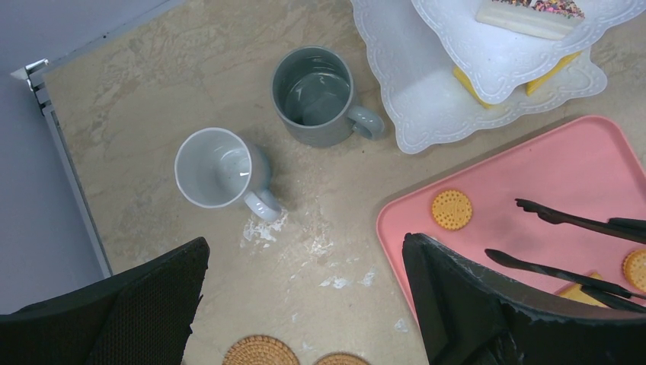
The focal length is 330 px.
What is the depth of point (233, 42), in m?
0.446
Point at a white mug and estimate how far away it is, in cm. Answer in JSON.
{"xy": [222, 172], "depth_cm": 43.3}
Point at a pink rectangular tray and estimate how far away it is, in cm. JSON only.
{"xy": [573, 170], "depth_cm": 38.6}
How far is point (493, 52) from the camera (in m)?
0.275
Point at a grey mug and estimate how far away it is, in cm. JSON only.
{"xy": [321, 113], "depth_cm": 42.2}
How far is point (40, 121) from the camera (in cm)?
49.6
